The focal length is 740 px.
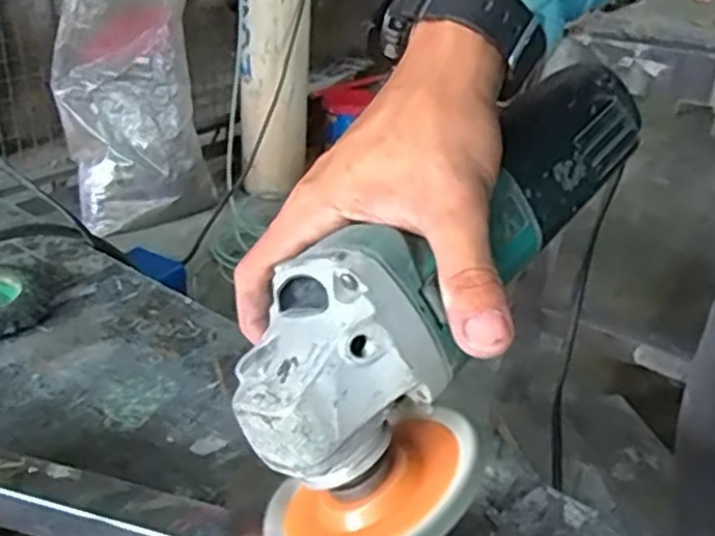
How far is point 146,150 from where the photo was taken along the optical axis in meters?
2.22

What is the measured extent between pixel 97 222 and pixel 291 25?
845 mm

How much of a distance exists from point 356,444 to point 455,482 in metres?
0.04

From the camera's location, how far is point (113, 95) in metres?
2.15

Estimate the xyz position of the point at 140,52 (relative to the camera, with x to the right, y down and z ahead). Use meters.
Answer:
(-0.653, -0.649, 2.200)

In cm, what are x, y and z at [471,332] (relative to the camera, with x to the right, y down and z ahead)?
(4.1, 2.4, 27.5)

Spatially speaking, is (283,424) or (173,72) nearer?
(283,424)

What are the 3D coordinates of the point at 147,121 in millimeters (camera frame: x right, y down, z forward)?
(-632, -441, 2199)

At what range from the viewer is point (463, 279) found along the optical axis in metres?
0.28

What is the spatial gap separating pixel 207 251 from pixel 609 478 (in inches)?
48.10

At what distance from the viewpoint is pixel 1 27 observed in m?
2.08

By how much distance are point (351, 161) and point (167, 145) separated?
2087 mm

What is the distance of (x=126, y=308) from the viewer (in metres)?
0.51

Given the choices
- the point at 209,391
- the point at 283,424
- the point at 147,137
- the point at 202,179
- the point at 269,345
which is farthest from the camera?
the point at 202,179

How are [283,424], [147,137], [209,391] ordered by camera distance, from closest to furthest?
1. [283,424]
2. [209,391]
3. [147,137]

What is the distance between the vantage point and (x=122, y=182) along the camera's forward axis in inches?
86.23

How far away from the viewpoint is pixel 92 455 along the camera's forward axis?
376 mm

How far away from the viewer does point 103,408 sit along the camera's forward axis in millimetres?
417

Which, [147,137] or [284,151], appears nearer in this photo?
[147,137]

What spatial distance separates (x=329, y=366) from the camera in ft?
0.88

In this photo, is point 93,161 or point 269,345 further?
point 93,161

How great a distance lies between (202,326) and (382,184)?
243 millimetres

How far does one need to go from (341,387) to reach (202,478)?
0.14 m
